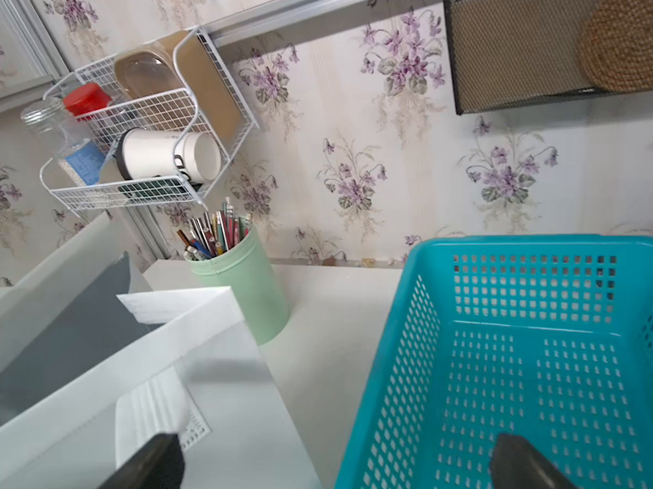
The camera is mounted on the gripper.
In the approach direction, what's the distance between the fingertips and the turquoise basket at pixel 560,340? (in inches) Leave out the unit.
10.9
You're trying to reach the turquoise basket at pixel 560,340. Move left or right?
right
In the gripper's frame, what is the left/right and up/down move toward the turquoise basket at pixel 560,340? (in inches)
right: 10.3 / down: 7.7
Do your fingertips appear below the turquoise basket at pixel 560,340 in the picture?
yes
